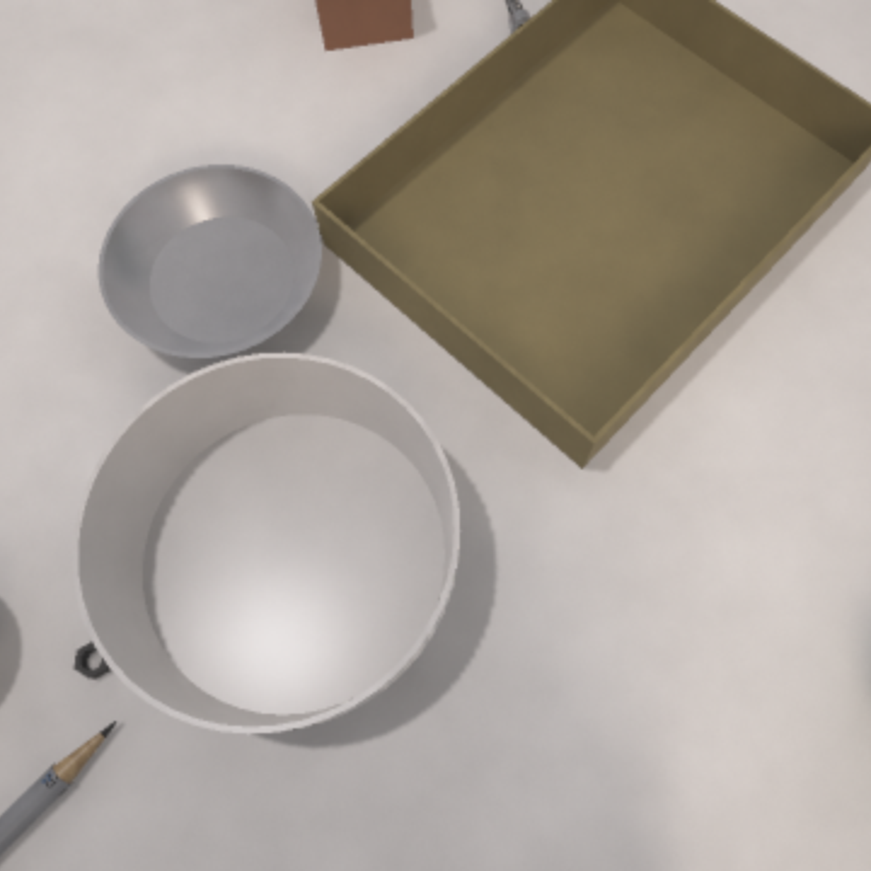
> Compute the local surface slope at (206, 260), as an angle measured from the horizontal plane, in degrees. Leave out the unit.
0
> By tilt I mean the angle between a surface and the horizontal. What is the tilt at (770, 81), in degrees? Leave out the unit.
90
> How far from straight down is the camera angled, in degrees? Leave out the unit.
19
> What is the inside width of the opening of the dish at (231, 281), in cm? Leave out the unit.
9.6
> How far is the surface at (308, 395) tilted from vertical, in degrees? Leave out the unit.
7
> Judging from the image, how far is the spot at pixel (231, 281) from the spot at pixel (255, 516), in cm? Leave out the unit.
11.5
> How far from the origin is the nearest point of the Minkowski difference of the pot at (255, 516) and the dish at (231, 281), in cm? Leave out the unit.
2.1
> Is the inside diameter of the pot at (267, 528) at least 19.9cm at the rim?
No
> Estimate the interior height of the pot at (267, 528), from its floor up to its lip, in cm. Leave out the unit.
5.0
